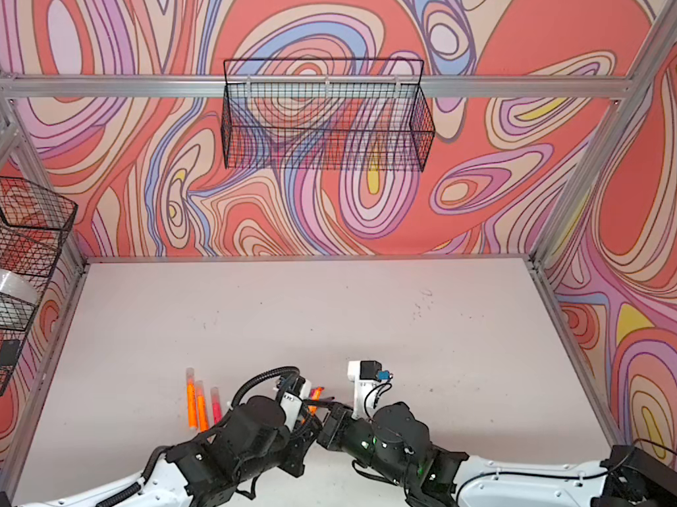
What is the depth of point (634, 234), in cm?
92.9
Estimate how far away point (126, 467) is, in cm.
54.6
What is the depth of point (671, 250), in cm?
85.3
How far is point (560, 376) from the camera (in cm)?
103.7
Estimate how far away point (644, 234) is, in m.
0.918
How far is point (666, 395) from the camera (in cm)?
86.3
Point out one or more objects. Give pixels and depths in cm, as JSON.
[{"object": "white tape roll", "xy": [5, 287], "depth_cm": 74.5}]
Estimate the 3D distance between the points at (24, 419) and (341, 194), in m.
0.854
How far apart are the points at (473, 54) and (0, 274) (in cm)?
92.1
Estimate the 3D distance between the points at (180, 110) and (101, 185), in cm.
26.8
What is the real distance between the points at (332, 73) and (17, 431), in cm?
95.4
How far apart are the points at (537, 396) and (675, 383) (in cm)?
23.0
